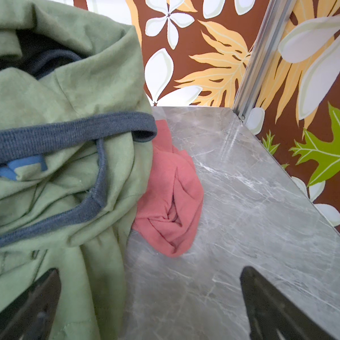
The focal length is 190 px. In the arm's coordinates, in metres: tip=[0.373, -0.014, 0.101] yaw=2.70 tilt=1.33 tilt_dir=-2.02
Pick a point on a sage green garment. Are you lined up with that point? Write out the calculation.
Sage green garment: pixel (10, 147)
Going straight down, the gripper lands at: (140, 328)
Error right in the image ≈ -0.077 m
Error up in the image ≈ 0.049 m
Image right, in the arm's axes = (cos(yaw), sin(yaw)) = (cos(2.70), sin(2.70)) = (-0.904, 0.427)
Image up, in the arm's axes = (-sin(yaw), cos(yaw)) = (-0.427, -0.904)
Move = error right × image right + error up × image up = -0.077 × (-0.904, 0.427) + 0.049 × (-0.427, -0.904) = (0.049, -0.077) m
Goal = tip + move = (0.373, -0.014) + (0.049, -0.077) = (0.422, -0.091) m
Length of the move = √(0.049² + (-0.077)²) = 0.091 m
Lined up (within 0.02 m)? 0.091 ≥ 0.02, so no
